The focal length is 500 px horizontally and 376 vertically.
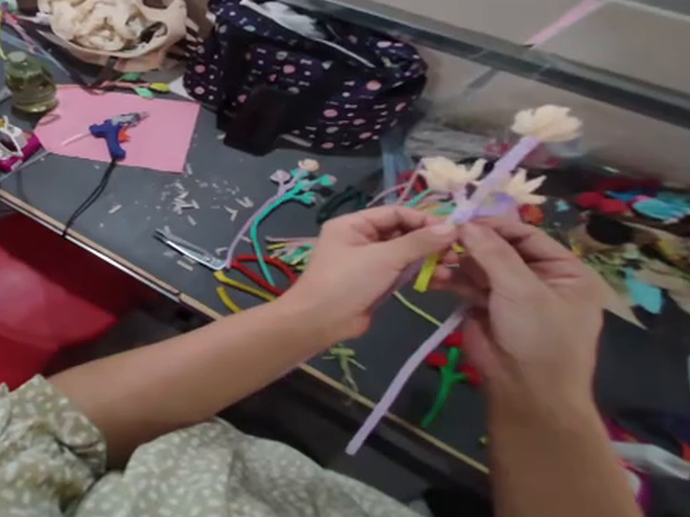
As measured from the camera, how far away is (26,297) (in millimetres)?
950

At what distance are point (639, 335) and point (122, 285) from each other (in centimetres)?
85.5

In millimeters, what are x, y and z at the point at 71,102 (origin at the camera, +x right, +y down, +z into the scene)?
(-479, -366, 808)

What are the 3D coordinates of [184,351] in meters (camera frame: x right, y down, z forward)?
(-0.098, 0.081, 0.341)

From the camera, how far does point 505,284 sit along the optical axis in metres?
0.372

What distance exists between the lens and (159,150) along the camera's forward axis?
0.840 meters

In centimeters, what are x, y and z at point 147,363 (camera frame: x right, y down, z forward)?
(-12.1, 9.3, 33.8)

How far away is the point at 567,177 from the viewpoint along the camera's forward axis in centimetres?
112.0

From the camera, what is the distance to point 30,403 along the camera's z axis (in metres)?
0.305

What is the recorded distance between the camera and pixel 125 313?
1111 mm

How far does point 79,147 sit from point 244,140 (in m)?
0.307

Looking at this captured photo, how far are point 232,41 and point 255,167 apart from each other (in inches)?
11.78

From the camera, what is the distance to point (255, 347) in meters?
0.351

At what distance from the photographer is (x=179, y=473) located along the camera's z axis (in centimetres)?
30.8

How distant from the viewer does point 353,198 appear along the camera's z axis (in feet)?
3.061
